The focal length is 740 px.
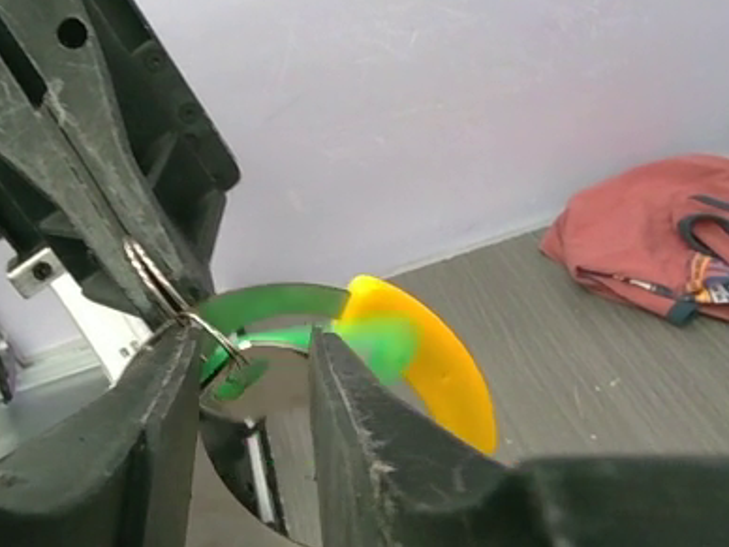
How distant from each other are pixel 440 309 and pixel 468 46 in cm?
28.8

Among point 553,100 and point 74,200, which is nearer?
point 74,200

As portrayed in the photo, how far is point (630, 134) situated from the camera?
3.087 ft

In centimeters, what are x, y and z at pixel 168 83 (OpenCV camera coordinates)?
(-5.7, -5.5, 20.8)

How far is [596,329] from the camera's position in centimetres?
77.8

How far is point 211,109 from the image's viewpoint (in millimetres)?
780

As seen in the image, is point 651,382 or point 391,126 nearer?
point 651,382

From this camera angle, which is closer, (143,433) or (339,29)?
(143,433)

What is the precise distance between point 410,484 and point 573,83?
87.1 cm

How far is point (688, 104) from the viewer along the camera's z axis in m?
0.94

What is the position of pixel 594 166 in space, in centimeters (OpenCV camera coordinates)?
(28.2, -13.3, 95.6)

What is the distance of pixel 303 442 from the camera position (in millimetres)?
735

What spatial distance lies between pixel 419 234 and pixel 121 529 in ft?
2.92

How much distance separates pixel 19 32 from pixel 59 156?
36 mm

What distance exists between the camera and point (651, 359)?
737 millimetres

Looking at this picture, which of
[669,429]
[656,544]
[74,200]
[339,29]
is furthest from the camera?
[339,29]

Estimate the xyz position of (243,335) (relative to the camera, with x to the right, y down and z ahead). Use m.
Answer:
(-0.028, 0.014, 0.168)

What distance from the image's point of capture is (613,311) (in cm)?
79.1

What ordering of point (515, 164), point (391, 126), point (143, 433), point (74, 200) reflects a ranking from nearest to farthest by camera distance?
point (143, 433), point (74, 200), point (391, 126), point (515, 164)

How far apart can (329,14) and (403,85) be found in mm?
119

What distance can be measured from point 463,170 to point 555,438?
13.87 inches

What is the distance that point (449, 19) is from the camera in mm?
792

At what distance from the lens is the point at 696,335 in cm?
75.0
